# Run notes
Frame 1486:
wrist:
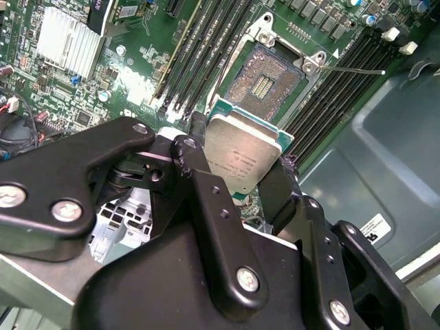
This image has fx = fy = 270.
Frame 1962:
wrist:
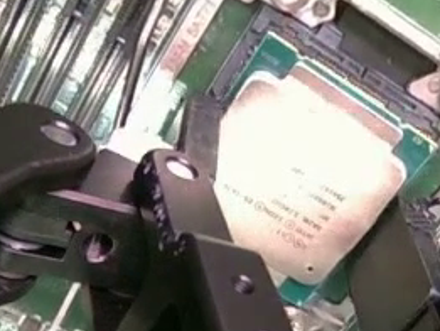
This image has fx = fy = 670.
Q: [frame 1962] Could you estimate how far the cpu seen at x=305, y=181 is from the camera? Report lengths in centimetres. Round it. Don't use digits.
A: fifteen centimetres
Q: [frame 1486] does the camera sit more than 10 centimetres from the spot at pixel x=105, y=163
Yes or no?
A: no
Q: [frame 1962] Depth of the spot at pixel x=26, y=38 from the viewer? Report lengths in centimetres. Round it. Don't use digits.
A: fifteen centimetres
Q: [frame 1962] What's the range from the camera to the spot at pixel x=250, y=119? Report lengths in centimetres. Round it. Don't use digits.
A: fourteen centimetres
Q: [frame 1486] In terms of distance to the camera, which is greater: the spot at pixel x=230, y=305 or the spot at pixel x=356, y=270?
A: the spot at pixel x=356, y=270
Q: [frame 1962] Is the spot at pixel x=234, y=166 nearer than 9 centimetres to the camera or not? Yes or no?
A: no
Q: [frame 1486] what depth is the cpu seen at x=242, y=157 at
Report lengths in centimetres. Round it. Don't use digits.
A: fifteen centimetres
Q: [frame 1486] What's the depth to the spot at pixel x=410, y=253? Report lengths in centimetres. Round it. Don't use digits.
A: fifteen centimetres
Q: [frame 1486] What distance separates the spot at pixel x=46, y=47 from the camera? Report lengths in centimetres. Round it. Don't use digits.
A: twenty-two centimetres
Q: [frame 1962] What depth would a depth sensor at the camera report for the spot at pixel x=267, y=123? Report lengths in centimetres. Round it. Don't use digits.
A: fourteen centimetres
